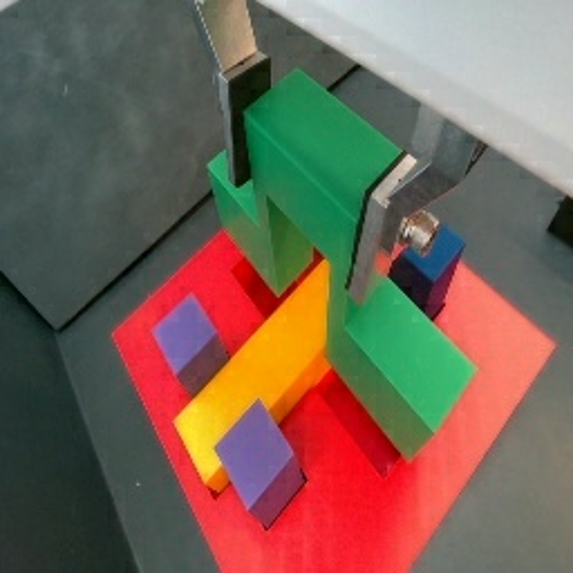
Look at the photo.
Would you say the spot at (x=464, y=533) lies more than 200mm from where the camera is? Write 1 for yes and 0 for no. 1
How much extra distance from the camera does the spot at (x=498, y=323) have compared with the spot at (x=269, y=504)? Report lengths in mm. Digits only. 56
which of the spot at (x=280, y=189) and the spot at (x=327, y=404) does the camera see from farther away spot at (x=327, y=404)
